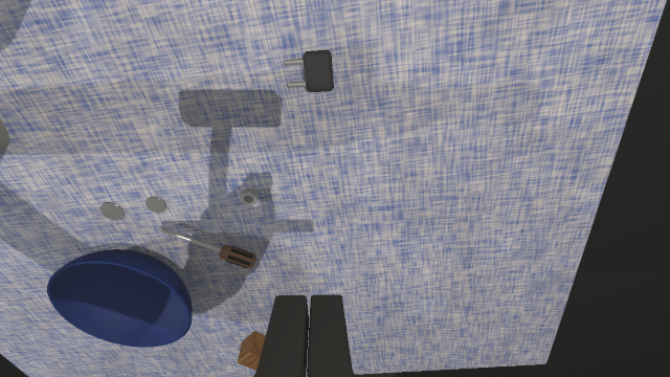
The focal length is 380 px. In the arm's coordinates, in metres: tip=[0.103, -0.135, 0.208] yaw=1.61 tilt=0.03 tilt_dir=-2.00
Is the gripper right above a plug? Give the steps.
Plug: pixel (315, 71)
Where the gripper would land: (333, 52)
Error right in the image ≈ -0.013 m
Error up in the image ≈ -0.011 m
Image right, in the arm's axes = (cos(yaw), sin(yaw)) = (cos(1.61), sin(1.61)) = (-0.039, 0.999)
Image up, in the arm's axes = (-sin(yaw), cos(yaw)) = (-0.999, -0.039)
Move = error right × image right + error up × image up = -0.013 × (-0.039, 0.999) + (-0.011) × (-0.999, -0.039) = (0.011, -0.013) m
Goal = tip + move = (0.103, -0.135) + (0.011, -0.013) = (0.114, -0.148) m
Distance to move = √(0.011² + (-0.013)²) = 0.017 m
Lined up (within 0.02 m)? 0.017 < 0.02, so yes
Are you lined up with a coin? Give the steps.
Coin: pixel (156, 204)
Where the gripper would land: (333, 52)
Error right in the image ≈ -0.196 m
Error up in the image ≈ -0.160 m
Image right, in the arm's axes = (cos(yaw), sin(yaw)) = (cos(1.61), sin(1.61)) = (-0.039, 0.999)
Image up, in the arm's axes = (-sin(yaw), cos(yaw)) = (-0.999, -0.039)
Move = error right × image right + error up × image up = -0.196 × (-0.039, 0.999) + (-0.160) × (-0.999, -0.039) = (0.167, -0.190) m
Goal = tip + move = (0.103, -0.135) + (0.167, -0.190) = (0.270, -0.325) m
Distance to move = √(0.167² + (-0.190)²) = 0.253 m
Lined up (within 0.02 m)? 0.253 ≥ 0.02, so no
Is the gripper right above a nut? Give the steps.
Nut: pixel (247, 199)
Where the gripper would land: (333, 52)
Error right in the image ≈ -0.094 m
Error up in the image ≈ -0.151 m
Image right, in the arm's axes = (cos(yaw), sin(yaw)) = (cos(1.61), sin(1.61)) = (-0.039, 0.999)
Image up, in the arm's axes = (-sin(yaw), cos(yaw)) = (-0.999, -0.039)
Move = error right × image right + error up × image up = -0.094 × (-0.039, 0.999) + (-0.151) × (-0.999, -0.039) = (0.155, -0.088) m
Goal = tip + move = (0.103, -0.135) + (0.155, -0.088) = (0.258, -0.223) m
Distance to move = √(0.155² + (-0.088)²) = 0.178 m
Lined up (within 0.02 m)? 0.178 ≥ 0.02, so no
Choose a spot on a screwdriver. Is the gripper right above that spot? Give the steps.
Screwdriver: pixel (225, 250)
Where the gripper would land: (333, 52)
Error right in the image ≈ -0.129 m
Error up in the image ≈ -0.219 m
Image right, in the arm's axes = (cos(yaw), sin(yaw)) = (cos(1.61), sin(1.61)) = (-0.039, 0.999)
Image up, in the arm's axes = (-sin(yaw), cos(yaw)) = (-0.999, -0.039)
Move = error right × image right + error up × image up = -0.129 × (-0.039, 0.999) + (-0.219) × (-0.999, -0.039) = (0.224, -0.120) m
Goal = tip + move = (0.103, -0.135) + (0.224, -0.120) = (0.327, -0.255) m
Distance to move = √(0.224² + (-0.120)²) = 0.254 m
Lined up (within 0.02 m)? 0.254 ≥ 0.02, so no
